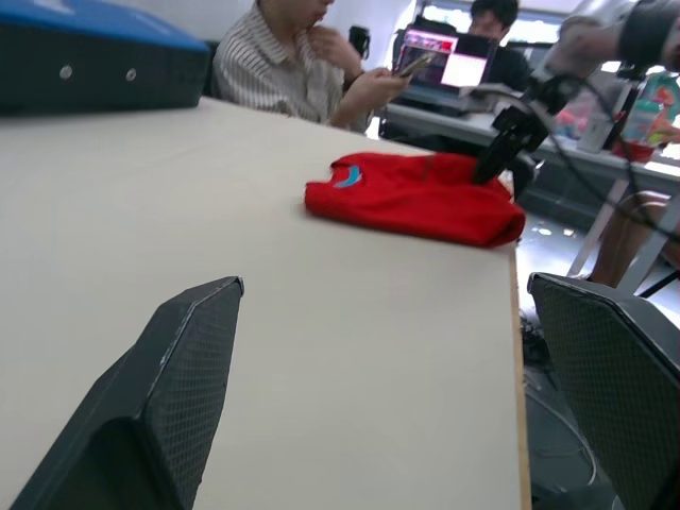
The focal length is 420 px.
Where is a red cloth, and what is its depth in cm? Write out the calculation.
Location: (421, 196)
Edge pixels: (332, 177), (521, 209)
Size in pixels = √((521 - 332)² + (209 - 177)²) = 192 px
Real size ≈ 20.9 cm
Depth = focal length · real size / size in pixels = 420 · 20.9 / 192 = 45.7 cm
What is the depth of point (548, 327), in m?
0.09
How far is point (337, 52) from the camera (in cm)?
102.6
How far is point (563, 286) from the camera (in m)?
0.09
